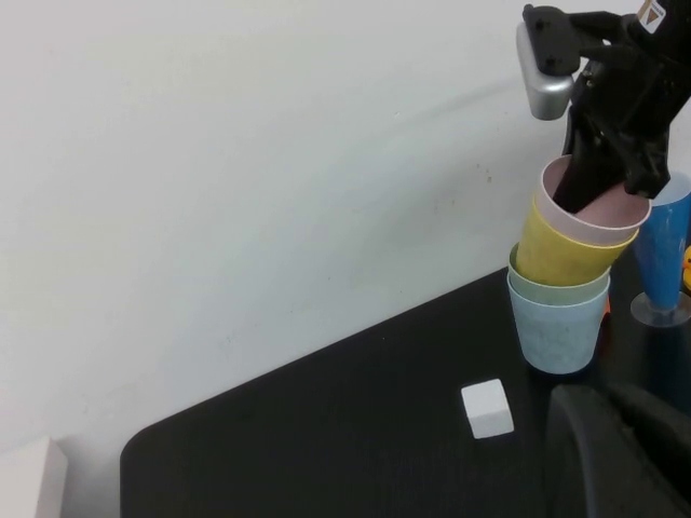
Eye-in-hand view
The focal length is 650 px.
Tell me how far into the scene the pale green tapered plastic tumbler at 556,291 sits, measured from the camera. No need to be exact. roughly 504 mm
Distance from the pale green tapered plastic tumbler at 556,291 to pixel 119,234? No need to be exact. roughly 370 mm
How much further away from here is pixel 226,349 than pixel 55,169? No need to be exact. roughly 139 mm
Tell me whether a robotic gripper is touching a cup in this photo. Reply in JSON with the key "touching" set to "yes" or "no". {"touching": "yes"}
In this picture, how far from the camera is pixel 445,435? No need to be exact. roughly 557 mm
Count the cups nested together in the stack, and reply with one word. Four
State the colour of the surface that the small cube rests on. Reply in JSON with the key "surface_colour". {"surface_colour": "black"}
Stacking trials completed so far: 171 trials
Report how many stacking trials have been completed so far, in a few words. 171 trials
